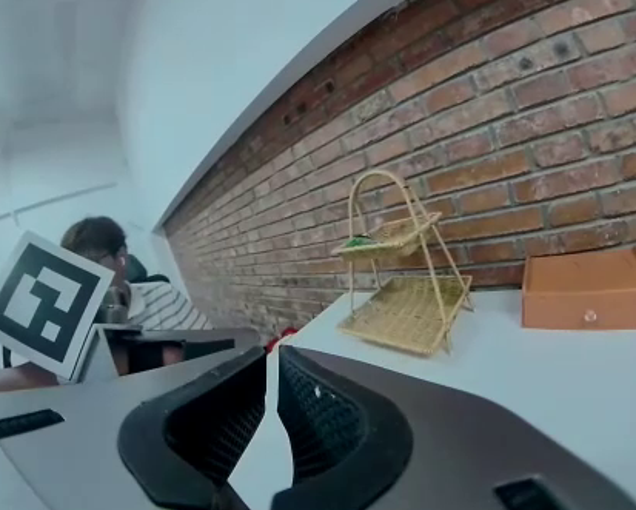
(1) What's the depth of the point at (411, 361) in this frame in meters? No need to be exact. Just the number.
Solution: 0.42
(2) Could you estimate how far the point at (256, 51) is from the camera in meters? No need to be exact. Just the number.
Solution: 0.50
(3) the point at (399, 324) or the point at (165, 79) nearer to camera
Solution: point at (399, 324)
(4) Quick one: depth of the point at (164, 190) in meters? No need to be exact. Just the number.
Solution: 1.39
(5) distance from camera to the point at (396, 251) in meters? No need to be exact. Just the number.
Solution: 0.39
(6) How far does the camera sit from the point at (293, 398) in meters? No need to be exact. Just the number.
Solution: 0.10
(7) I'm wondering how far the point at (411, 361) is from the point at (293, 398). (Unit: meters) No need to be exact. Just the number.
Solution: 0.40
